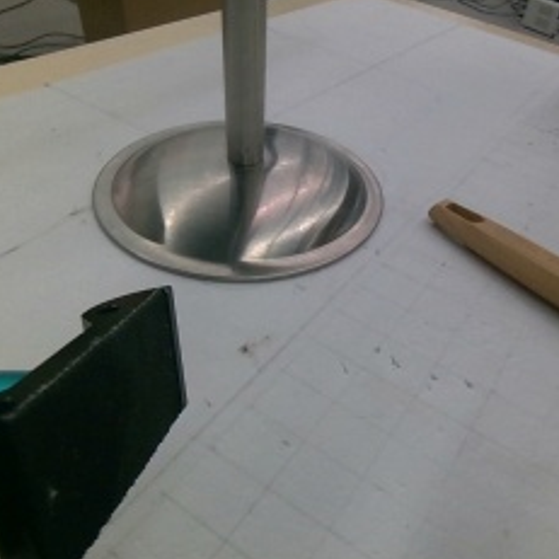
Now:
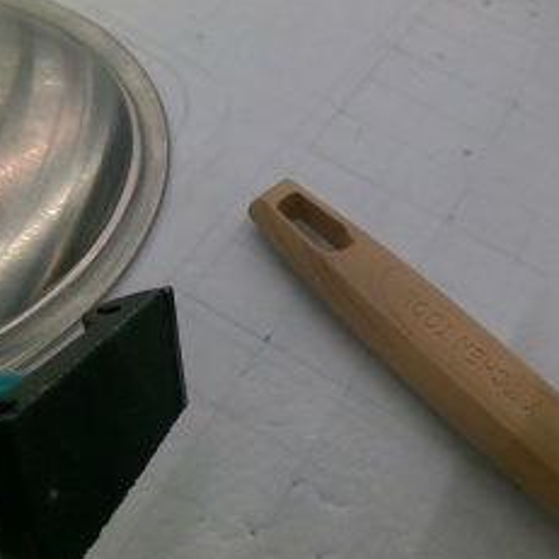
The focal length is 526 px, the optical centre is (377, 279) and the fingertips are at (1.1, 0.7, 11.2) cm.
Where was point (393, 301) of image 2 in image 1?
[509, 239]
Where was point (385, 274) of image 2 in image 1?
[503, 231]
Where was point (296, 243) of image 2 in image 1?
[457, 221]
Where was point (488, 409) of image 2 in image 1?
[558, 275]
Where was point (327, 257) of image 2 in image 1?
[475, 225]
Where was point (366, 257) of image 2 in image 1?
[493, 225]
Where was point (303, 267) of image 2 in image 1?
[461, 231]
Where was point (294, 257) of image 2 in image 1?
[455, 228]
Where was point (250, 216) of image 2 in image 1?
[429, 215]
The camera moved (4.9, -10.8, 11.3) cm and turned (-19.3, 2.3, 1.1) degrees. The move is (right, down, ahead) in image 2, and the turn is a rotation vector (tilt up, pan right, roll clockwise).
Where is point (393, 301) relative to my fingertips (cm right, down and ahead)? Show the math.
Same point in image 1: (509, 239)
Lens distortion: small
With the camera's turn undone = (509, 239) rotated by (19.3, -2.3, -1.1) degrees = (495, 47)
Parallax in y = 47 − 301 = -254 px
Pixels from centre = 47 − 279 = -232 px
Depth = (focal length × move down − pixels from centre × move ahead) / parallax = (526 × (-10.8) − (-232) × 11.3) / (-254) = (-5680.8 − (-2621.6)) / (-254) = -3059.2 / (-254) = 12.0 cm
Right of the camera = (x − centre x) × depth / focal length = (393 − 377) × 12.0 / 526 = 0.4 cm
Down from the camera = (y − centre y) × depth / focal length = (301 − 279) × 12.0 / 526 = 0.5 cm
Offset = (right, down, depth) − fingertips = (0.4, 0.5, 12.0) − (1.1, 0.7, 11.2) = (-0.7, -0.2, 0.8) cm
Between the fingers? maybe
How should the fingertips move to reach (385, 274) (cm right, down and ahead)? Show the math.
Same point in image 1: (503, 231)
Lens distortion: small
With the camera's turn undone = (503, 231) rotated by (19.3, -2.3, -1.1) degrees = (489, 38)
Parallax in y = 38 − 274 = -236 px
Pixels from centre = 38 − 279 = -241 px
Depth = (focal length × move down − pixels from centre × move ahead) / parallax = (526 × (-10.8) − (-241) × 11.3) / (-236) = (-5680.8 − (-2723.3)) / (-236) = -2957.5 / (-236) = 12.5 cm
Right of the camera = (x − centre x) × depth / focal length = (385 − 377) × 12.5 / 526 = 0.2 cm
Down from the camera = (y − centre y) × depth / focal length = (274 − 279) × 12.5 / 526 = -0.1 cm
Offset = (right, down, depth) − fingertips = (0.2, -0.1, 12.5) − (1.1, 0.7, 11.2) = (-0.9, -0.8, 1.3) cm
Between the fingers? maybe
